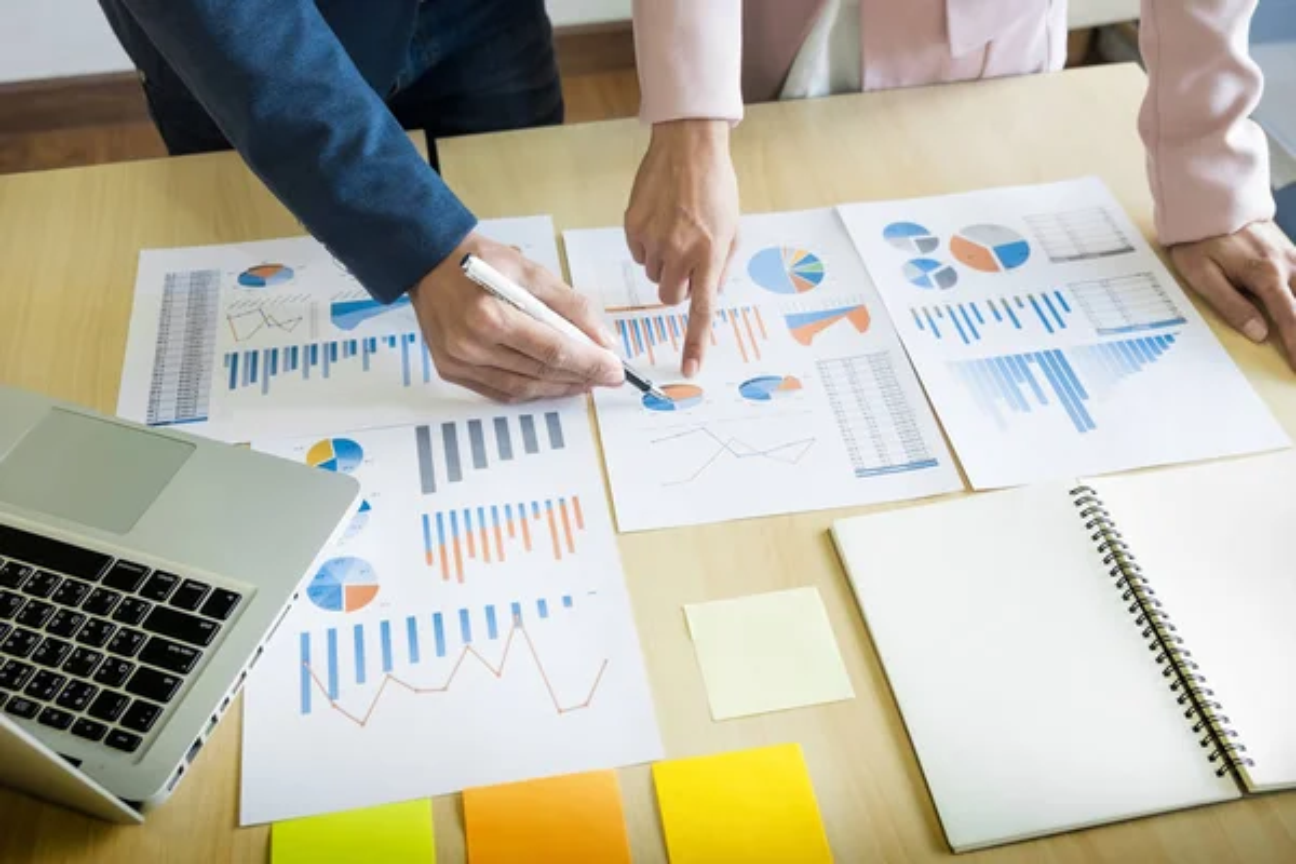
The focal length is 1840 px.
### How long is the blank notebook page located at <1020, 670> physically in inches? Format: JSON
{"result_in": 8.2}

### how long the notebook spiral binding is in inches? Format: JSON
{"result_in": 7.1}

### Ignore everything else; how wide is the white paper document located at <1055, 335> in inches? Format: JSON
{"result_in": 7.8}

